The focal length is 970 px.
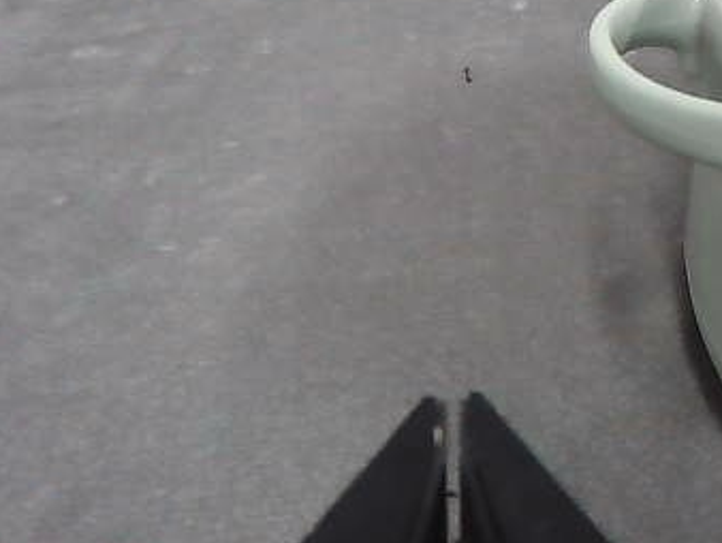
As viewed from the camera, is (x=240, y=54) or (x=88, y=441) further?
(x=240, y=54)

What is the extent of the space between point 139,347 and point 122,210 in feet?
0.302

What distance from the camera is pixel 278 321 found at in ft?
1.122

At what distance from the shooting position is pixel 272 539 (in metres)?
0.270

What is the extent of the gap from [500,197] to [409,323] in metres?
0.080

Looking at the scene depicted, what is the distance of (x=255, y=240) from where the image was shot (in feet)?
1.258

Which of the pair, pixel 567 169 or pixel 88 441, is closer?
pixel 88 441

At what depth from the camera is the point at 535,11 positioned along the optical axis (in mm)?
525

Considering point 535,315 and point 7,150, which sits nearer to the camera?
point 535,315

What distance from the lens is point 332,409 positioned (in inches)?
11.98

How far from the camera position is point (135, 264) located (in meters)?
0.383

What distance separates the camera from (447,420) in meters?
0.120

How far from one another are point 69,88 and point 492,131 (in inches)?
9.22

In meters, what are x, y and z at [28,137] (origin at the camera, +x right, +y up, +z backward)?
(-0.158, 0.065, -0.483)

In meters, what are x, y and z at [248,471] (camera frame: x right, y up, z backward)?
(-0.032, -0.057, -0.291)

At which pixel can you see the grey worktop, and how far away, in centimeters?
(184, 234), 39.5 centimeters

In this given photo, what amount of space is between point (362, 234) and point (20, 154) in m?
0.187

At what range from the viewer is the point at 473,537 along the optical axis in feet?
0.343
